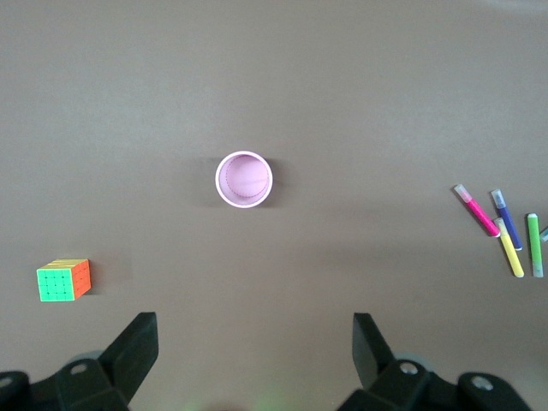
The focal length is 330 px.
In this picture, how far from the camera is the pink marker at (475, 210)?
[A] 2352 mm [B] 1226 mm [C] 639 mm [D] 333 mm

[C] 639 mm

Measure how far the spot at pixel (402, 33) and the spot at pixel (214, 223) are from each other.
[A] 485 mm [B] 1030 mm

[A] 485 mm

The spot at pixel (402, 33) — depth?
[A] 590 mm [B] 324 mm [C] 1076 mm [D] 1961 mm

[A] 590 mm

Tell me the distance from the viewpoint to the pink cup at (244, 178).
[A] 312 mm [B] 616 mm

[B] 616 mm

